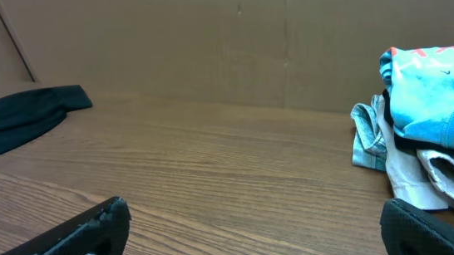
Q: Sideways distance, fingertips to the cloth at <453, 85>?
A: 0.226 m right
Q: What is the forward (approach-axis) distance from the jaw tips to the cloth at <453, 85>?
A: 0.222 m
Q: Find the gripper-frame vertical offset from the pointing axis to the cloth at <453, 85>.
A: 0.026 m down
